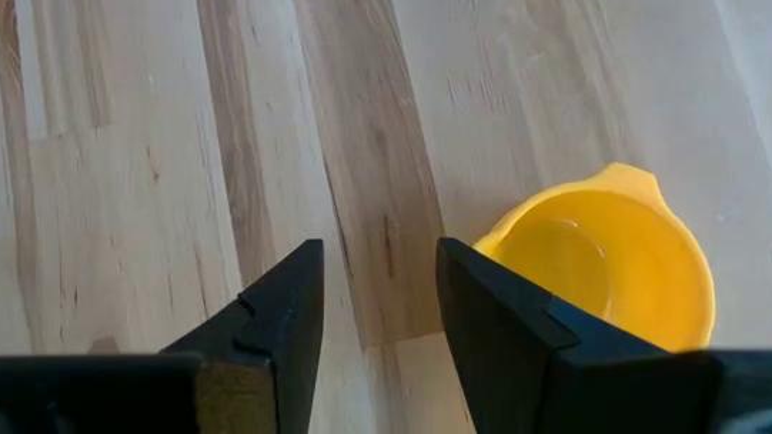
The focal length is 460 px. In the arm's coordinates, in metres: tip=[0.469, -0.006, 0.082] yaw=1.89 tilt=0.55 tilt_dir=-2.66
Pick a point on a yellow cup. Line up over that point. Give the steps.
Yellow cup: pixel (594, 239)
Spot straight below the gripper: (386, 259)
Error right in the picture ~ 0.083 m
Error up in the picture ~ 0.007 m
Picture right, in the arm's axes = (cos(yaw), sin(yaw)) = (cos(1.89), sin(1.89)) = (-0.314, 0.949)
Picture up, in the arm's axes = (-sin(yaw), cos(yaw)) = (-0.949, -0.314)
Move = error right * picture right + error up * picture up = 0.083 * (-0.314, 0.949) + 0.007 * (-0.949, -0.314) = (-0.033, 0.077) m
Target = tip + move = (0.469, -0.006) + (-0.033, 0.077) = (0.436, 0.071) m
Length of the move = sqrt((-0.033)**2 + 0.077**2) = 0.084 m
Lined up before the move (within 0.02 m)? 0.084 >= 0.02, so no
